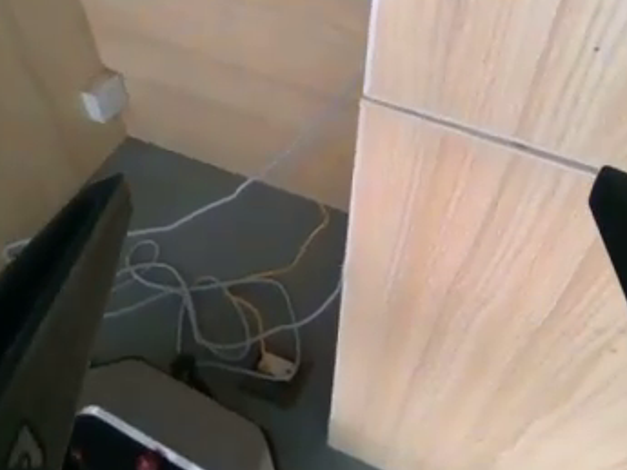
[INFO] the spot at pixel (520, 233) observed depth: 41.4 cm
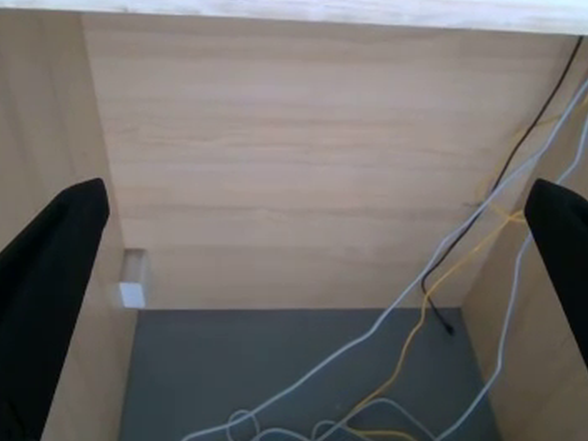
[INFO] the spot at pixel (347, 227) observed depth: 104.2 cm
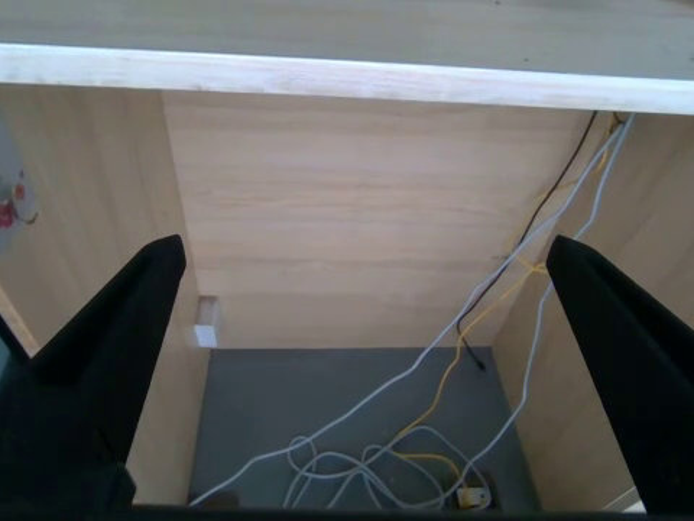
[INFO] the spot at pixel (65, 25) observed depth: 22.2 cm
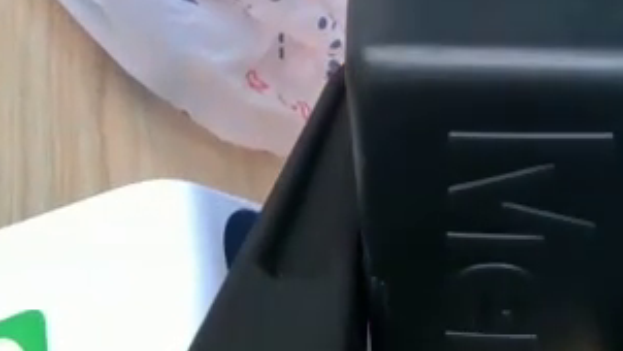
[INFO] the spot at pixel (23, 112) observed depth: 19.1 cm
